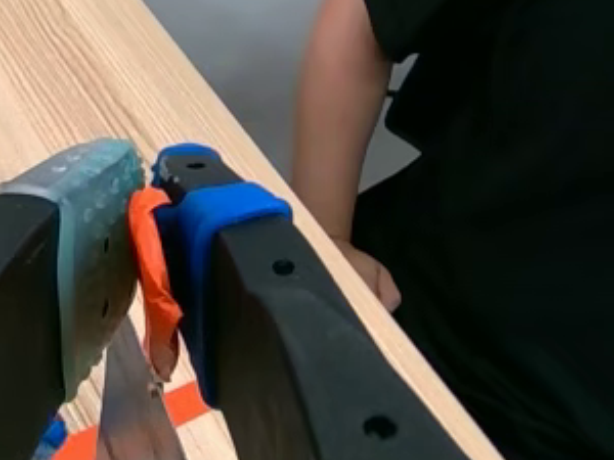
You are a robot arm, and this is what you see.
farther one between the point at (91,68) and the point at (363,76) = the point at (363,76)
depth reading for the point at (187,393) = 45.7cm
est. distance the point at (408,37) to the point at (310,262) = 64.2cm
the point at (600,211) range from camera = 63.3cm
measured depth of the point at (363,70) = 74.6cm
